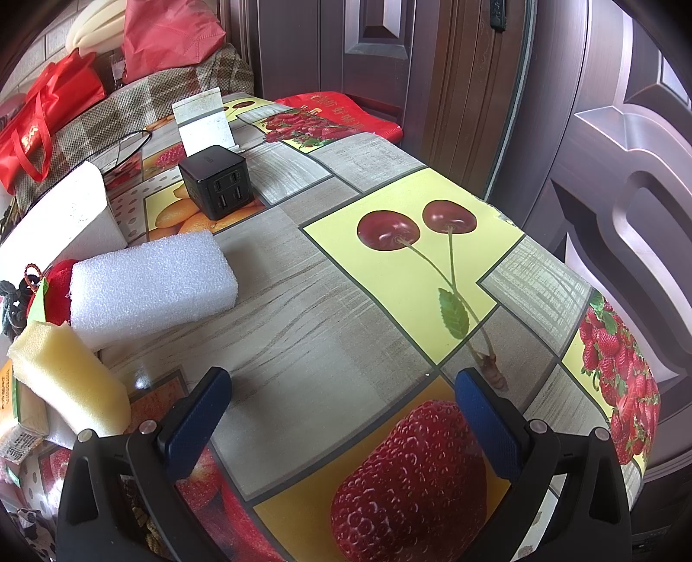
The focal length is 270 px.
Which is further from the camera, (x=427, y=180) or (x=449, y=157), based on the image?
(x=449, y=157)

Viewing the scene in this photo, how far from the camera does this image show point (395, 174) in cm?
19.9

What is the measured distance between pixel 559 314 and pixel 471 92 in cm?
27.2

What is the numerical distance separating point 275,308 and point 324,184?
11.4cm

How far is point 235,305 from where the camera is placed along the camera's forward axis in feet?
0.445

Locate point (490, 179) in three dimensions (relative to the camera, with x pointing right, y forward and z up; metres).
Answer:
(0.188, 0.280, 0.144)

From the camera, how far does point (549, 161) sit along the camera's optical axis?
10.45 inches

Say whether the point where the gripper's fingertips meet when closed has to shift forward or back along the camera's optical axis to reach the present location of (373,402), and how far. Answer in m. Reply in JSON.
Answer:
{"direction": "back", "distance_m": 0.025}

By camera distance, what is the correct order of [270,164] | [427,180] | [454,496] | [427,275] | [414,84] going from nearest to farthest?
[454,496], [427,275], [427,180], [270,164], [414,84]

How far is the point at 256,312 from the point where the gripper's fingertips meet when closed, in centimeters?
5.2

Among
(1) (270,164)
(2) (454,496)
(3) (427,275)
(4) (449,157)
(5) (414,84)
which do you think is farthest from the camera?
(5) (414,84)

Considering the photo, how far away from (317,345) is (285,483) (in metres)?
0.064

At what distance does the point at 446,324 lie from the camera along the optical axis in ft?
0.406

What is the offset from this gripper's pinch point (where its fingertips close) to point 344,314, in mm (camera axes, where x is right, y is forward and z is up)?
(0, 1, 26)

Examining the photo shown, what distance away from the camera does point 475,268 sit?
14.3 cm

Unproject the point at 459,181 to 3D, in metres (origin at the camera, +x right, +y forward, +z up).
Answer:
(0.159, 0.315, 0.152)

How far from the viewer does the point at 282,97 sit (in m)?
0.571

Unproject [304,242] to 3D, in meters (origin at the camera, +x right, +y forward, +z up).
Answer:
(-0.024, 0.163, 0.031)

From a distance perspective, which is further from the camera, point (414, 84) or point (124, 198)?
point (414, 84)

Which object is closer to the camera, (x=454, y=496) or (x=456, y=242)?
(x=454, y=496)

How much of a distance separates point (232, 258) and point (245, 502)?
136mm

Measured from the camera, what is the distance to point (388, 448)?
9.2 cm

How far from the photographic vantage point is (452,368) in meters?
0.111

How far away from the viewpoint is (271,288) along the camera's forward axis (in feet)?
0.465

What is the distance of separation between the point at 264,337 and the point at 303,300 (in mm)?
28

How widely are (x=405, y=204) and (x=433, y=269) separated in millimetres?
60

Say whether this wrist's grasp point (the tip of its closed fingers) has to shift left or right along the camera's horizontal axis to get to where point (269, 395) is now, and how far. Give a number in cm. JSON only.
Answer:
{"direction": "left", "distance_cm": 3.3}
